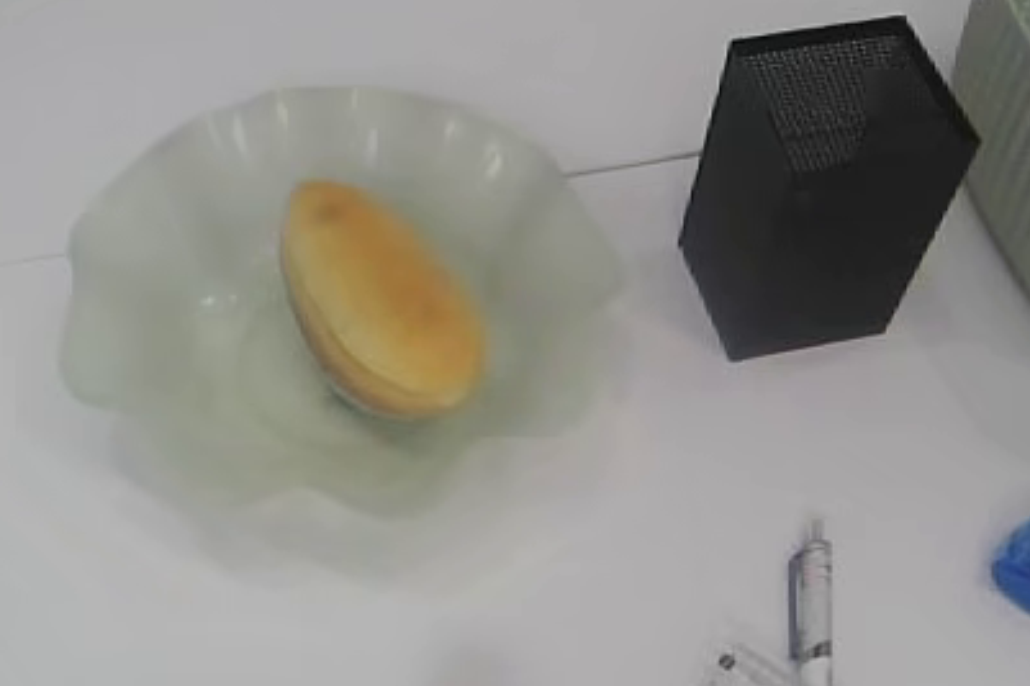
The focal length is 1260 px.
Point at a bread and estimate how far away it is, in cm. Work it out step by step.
Location: (394, 330)
Endpoints: (308, 342), (434, 258)
Size in the image = sqrt((434 - 308)^2 + (342 - 258)^2) = 151 px
Real size: about 5.9 cm
Depth = focal length * real size / size in the image = 1260 * 5.9 / 151 = 49.2 cm
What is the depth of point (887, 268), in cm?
51.0
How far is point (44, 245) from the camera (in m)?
0.571
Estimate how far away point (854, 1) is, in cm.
66.0
